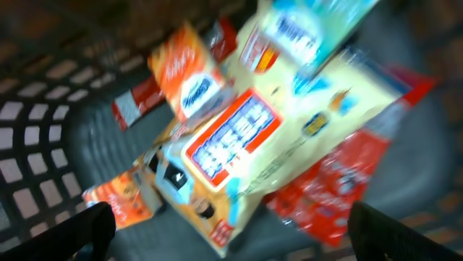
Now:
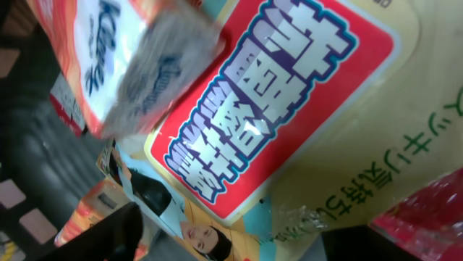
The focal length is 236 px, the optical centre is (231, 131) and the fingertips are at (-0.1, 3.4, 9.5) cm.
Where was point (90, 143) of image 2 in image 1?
[127, 137]
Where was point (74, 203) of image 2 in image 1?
[96, 176]
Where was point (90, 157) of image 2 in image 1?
[123, 146]
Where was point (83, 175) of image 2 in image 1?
[113, 157]
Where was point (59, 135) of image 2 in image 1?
[106, 128]
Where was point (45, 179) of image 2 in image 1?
[81, 156]
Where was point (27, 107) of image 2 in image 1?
[93, 106]
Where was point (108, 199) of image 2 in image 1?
[138, 177]
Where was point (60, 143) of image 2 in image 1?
[104, 133]
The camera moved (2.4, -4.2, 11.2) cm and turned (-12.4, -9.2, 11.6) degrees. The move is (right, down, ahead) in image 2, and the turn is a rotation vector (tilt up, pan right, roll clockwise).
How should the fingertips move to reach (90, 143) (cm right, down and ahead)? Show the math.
Match in image 1: (127, 137)
Lens distortion: small
Corrected for the turn = (127, 137) rotated by (12.4, 9.2, -11.6) degrees = (167, 103)
Disparity in x = 167 - 90 = 77 px
Pixels from centre = 167 - 231 = -64 px
Depth = (focal length * move right - pixels from centre * move ahead) / disparity = (236 * 2.4 - (-64) * 11.2) / 77 = (566.4 - (-716.8)) / 77 = 1283.2 / 77 = 16.7 cm
Right of the camera: about -10.2 cm
Down from the camera: about 0.9 cm
From the fingertips = (right, down, depth) - fingertips = (-10.2, 0.9, 16.7) - (-0.1, 3.4, 9.5) = (-10.1, -2.5, 7.2) cm
Is that point where the fingertips would close? no
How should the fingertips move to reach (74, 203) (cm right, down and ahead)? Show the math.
Match in image 1: (96, 176)
Lens distortion: small
Corrected for the turn = (96, 176) rotated by (12.4, 9.2, -11.6) degrees = (151, 143)
Disparity in x = 151 - 74 = 77 px
Pixels from centre = 151 - 231 = -80 px
Depth = (focal length * move right - pixels from centre * move ahead) / disparity = (236 * 2.4 - (-80) * 11.2) / 77 = (566.4 - (-896)) / 77 = 1462.4 / 77 = 19.0 cm
Right of the camera: about -12.8 cm
Down from the camera: about 5.9 cm
From the fingertips = (right, down, depth) - fingertips = (-12.8, 5.9, 19.0) - (-0.1, 3.4, 9.5) = (-12.7, 2.5, 9.5) cm
Is that point where the fingertips would close? no
